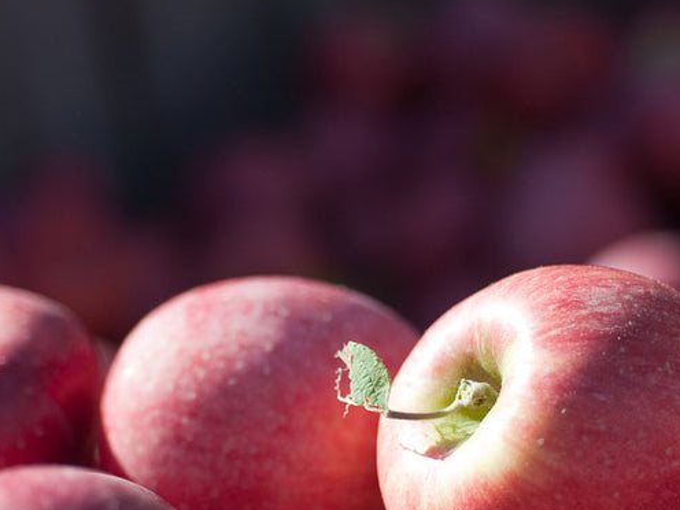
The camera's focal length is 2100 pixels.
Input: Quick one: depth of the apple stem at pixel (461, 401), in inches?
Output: Approximately 18.4 in.
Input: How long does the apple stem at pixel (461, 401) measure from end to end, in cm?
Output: Looks like 2.6 cm.
